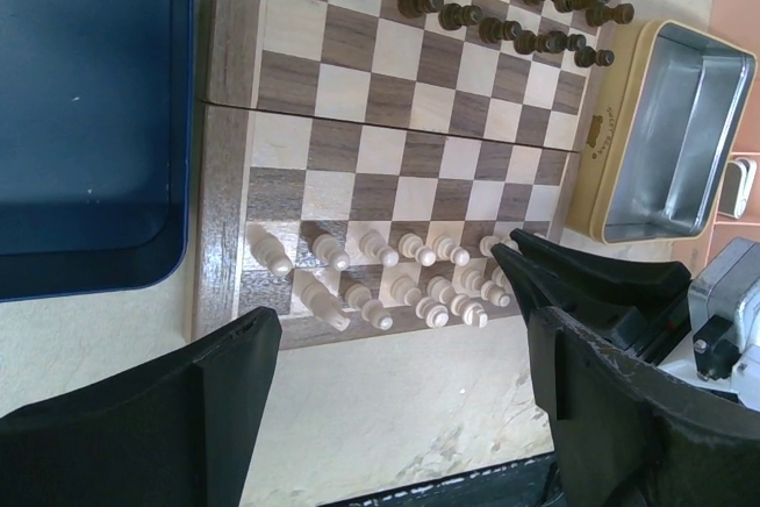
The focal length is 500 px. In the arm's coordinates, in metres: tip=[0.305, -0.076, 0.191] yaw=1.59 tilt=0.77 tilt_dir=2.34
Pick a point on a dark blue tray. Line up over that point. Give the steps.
Dark blue tray: pixel (64, 21)
Going straight down, the gripper lands at: (252, 200)
Error right in the picture ≈ -0.065 m
Error up in the picture ≈ 0.086 m
Picture right, in the arm's axes = (cos(yaw), sin(yaw)) = (cos(1.59), sin(1.59)) = (-0.019, 1.000)
Picture up, in the arm's axes = (-sin(yaw), cos(yaw)) = (-1.000, -0.019)
Move = error right · picture right + error up · picture up = -0.065 · (-0.019, 1.000) + 0.086 · (-1.000, -0.019) = (-0.085, -0.067) m
Target = tip + move = (0.305, -0.076) + (-0.085, -0.067) = (0.220, -0.143) m
Length of the move = √((-0.085)² + (-0.067)²) = 0.108 m
Lined up already (within 0.02 m)? 0.108 ≥ 0.02, so no
